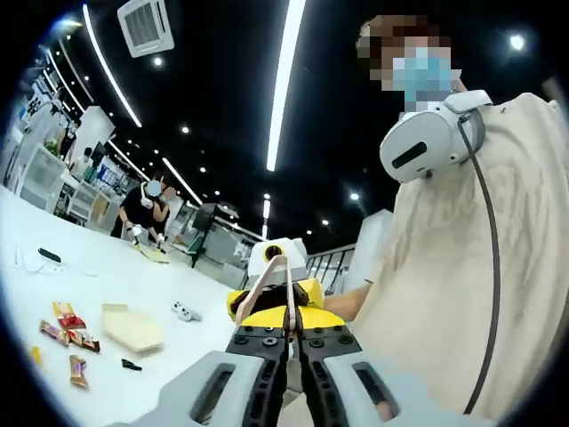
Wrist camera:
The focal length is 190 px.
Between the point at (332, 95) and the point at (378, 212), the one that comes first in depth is the point at (332, 95).
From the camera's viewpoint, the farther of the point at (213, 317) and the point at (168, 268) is the point at (168, 268).
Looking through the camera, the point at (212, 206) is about 7.0 ft away.
